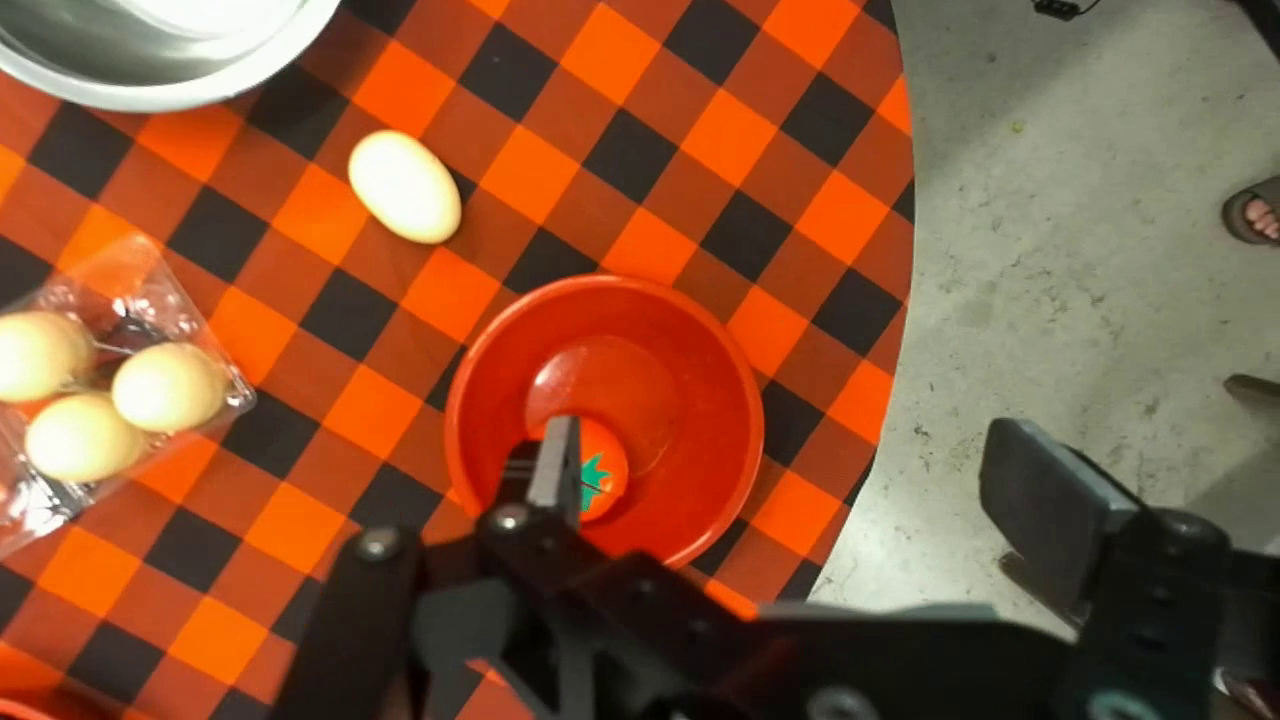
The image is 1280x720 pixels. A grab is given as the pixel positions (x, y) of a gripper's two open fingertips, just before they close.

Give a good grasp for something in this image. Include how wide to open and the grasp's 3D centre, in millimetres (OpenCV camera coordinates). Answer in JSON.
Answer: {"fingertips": [[373, 233], [457, 148]], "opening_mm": 65, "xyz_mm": [-122, -93, 397]}

